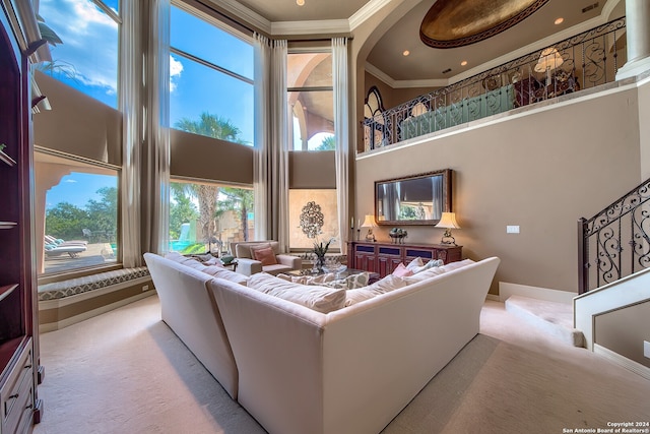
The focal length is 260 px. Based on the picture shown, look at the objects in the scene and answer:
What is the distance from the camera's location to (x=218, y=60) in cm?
589

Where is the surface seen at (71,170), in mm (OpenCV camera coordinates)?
(-3765, -694, 3812)

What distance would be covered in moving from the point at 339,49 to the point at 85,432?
7449 millimetres

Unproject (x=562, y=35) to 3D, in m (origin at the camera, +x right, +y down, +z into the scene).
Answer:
(5.59, -4.28, 6.05)

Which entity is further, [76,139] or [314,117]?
[314,117]

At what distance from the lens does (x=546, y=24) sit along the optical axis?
226 inches

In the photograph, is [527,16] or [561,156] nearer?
[561,156]

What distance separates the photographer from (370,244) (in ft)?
17.6

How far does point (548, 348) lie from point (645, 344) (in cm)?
67

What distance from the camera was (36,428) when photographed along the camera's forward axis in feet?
5.37

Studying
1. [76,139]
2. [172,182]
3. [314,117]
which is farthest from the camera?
[314,117]

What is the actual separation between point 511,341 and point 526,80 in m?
6.45

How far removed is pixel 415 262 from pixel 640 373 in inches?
75.2

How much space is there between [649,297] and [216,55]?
302 inches

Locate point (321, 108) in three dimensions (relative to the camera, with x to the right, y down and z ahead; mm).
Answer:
(-94, -2868, 6773)

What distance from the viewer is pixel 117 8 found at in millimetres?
4332

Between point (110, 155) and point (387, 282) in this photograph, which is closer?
point (387, 282)

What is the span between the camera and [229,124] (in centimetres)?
594

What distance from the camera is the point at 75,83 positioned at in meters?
3.74

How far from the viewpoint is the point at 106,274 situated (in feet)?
12.7

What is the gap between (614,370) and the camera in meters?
2.18

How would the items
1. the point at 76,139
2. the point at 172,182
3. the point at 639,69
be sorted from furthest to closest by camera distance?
the point at 172,182 → the point at 76,139 → the point at 639,69

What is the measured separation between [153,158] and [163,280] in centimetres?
296
